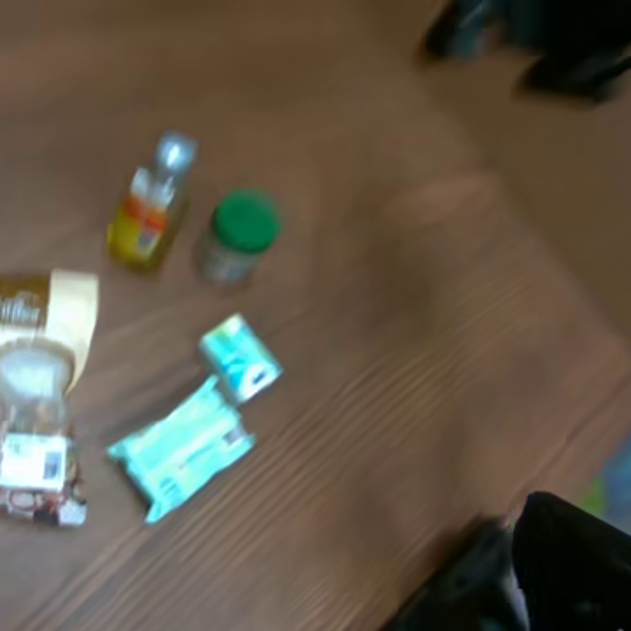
how much further does the gripper need to advance to be level with the snack bag near (6, 323)
Reply in plain English. Answer: I'd say 0.369 m.
How far away along the pointing direction is the white barcode label near (32, 467) from the gripper fingertips? Reply in plain English. Answer: I'd say 0.278 m.
How far left/right must the TCP travel to sit in line with the snack bag near (6, 323)? Reply in plain English. Answer: My estimate is 0.195 m to the left.
In this wrist-cam shot, is the white barcode label near (32, 467) on the left or the right side of the fingers? Reply in plain English. Answer: Going by the photo, left.
